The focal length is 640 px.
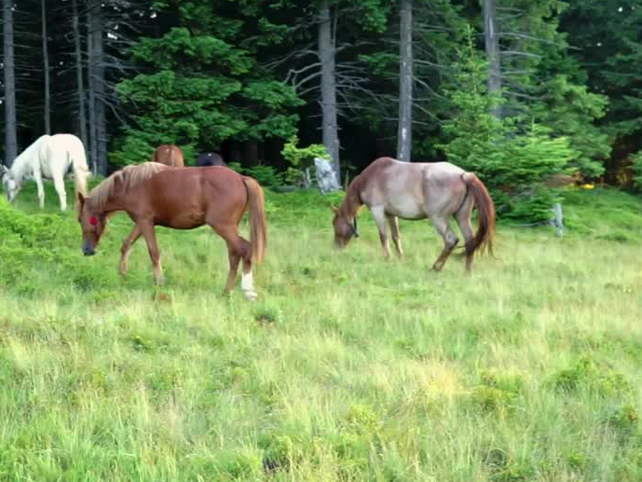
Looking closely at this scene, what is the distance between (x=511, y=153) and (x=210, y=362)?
13096 mm

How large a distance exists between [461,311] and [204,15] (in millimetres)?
15543

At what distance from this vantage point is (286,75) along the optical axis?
77.4ft

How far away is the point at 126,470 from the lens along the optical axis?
3074mm

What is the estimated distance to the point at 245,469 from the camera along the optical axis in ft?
10.5

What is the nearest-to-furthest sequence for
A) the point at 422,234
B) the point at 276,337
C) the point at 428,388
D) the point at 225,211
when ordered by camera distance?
the point at 428,388
the point at 276,337
the point at 225,211
the point at 422,234

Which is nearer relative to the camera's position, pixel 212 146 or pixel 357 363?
pixel 357 363

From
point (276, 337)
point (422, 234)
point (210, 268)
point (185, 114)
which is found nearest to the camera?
point (276, 337)

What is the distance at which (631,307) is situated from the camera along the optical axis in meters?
8.30

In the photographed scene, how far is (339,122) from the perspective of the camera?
27437mm

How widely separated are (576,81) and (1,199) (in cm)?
2827

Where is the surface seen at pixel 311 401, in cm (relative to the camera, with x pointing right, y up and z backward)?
(-7, -103, -415)

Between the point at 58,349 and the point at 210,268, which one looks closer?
the point at 58,349

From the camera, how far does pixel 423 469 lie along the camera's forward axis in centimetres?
341

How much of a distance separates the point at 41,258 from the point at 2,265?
2.02 ft

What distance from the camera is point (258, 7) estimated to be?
20481mm

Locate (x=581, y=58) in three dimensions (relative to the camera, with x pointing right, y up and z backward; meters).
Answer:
(12.45, 8.92, -33.29)

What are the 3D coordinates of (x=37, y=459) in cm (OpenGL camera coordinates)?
(-141, -109, -300)

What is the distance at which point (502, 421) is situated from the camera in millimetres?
4066

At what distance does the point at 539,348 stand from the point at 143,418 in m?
3.72

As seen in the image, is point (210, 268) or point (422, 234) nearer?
point (210, 268)

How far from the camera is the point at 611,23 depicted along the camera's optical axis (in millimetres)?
32572

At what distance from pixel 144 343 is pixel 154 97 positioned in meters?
14.4
